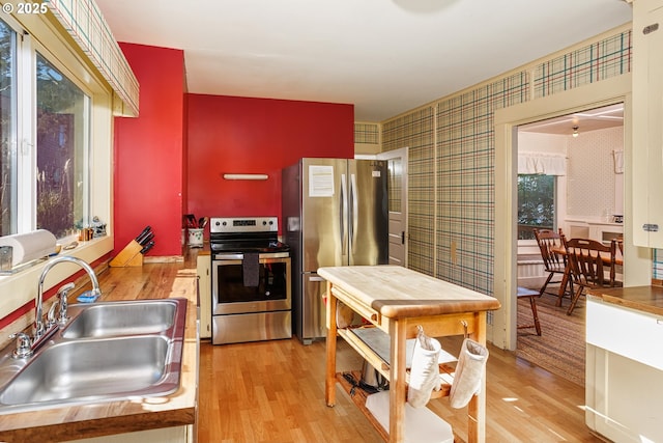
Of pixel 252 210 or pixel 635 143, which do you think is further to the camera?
pixel 252 210

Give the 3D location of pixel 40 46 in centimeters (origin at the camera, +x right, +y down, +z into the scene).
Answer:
(-139, -84, 201)

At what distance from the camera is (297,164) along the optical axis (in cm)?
397

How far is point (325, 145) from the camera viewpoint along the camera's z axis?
4.88 metres

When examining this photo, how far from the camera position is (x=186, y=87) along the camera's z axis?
4199 millimetres

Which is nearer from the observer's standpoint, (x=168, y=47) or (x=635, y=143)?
(x=635, y=143)

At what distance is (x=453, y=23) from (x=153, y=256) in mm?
2671

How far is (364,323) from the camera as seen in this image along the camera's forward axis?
3602 mm

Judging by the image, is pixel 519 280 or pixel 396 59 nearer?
pixel 396 59

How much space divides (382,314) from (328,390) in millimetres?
1157

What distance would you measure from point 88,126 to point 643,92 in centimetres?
341

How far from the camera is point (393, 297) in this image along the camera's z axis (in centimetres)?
190

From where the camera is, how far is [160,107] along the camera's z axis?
3.16 metres

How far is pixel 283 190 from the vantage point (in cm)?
458

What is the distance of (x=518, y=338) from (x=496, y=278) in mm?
736

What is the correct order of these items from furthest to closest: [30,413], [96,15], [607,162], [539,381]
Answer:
[607,162] → [539,381] → [96,15] → [30,413]

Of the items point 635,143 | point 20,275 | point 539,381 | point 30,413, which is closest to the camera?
point 30,413

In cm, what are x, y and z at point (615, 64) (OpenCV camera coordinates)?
(187, -103, 276)

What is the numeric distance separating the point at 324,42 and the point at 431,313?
215cm

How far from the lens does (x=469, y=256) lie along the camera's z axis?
13.8 feet

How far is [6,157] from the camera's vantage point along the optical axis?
180 cm

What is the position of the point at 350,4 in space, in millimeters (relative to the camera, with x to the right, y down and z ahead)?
(112, -1263, 2451)

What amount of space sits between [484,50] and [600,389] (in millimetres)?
2392
